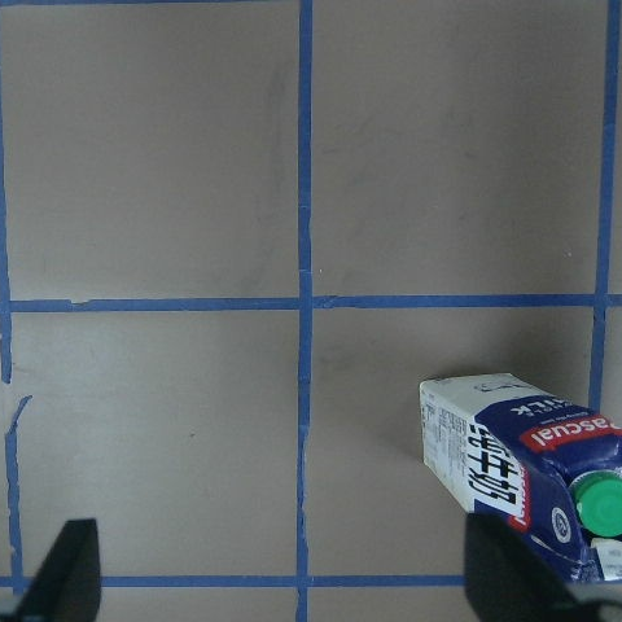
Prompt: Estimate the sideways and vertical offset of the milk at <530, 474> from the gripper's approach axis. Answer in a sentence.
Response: The alignment correction needed for the milk at <530, 474> in the end effector's frame is 0.155 metres right and 0.054 metres down.

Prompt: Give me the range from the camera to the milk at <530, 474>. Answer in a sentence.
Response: The milk at <530, 474> lies at roughly 0.339 metres from the camera.

